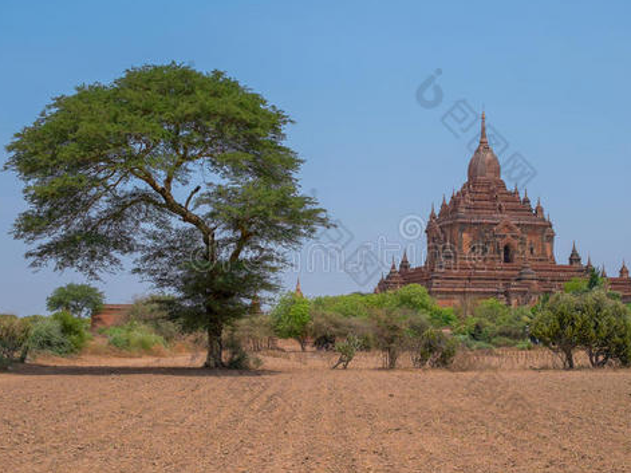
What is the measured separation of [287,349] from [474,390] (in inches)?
1195

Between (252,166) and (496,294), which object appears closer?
(252,166)

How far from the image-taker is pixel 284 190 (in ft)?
63.9

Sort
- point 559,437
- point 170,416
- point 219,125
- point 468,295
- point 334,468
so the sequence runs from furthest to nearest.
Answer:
point 468,295, point 219,125, point 170,416, point 559,437, point 334,468

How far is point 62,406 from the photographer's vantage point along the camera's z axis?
12.1 m

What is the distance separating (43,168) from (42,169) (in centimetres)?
5

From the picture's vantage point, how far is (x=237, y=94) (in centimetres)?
2074

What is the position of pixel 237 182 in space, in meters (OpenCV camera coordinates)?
(-1.96, -1.35, 19.83)

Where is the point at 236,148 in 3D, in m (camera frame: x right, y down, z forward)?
(-2.08, -2.33, 20.73)

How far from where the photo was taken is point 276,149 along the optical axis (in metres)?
21.3

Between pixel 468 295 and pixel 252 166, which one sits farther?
pixel 468 295

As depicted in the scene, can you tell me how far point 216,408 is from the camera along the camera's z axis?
12.2 meters

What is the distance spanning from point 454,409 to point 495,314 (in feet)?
138

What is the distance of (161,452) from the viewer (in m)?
8.22

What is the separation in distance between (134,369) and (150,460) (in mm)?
15228

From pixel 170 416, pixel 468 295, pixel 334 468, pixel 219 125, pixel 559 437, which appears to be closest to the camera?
pixel 334 468

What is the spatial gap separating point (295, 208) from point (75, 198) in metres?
5.44

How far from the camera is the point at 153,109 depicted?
1957cm

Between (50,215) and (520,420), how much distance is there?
521 inches

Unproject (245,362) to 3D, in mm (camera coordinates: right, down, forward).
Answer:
(-1983, 3592, 22318)

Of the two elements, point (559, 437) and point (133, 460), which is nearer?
point (133, 460)

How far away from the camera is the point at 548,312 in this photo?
2286 centimetres

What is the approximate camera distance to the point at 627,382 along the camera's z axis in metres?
16.9
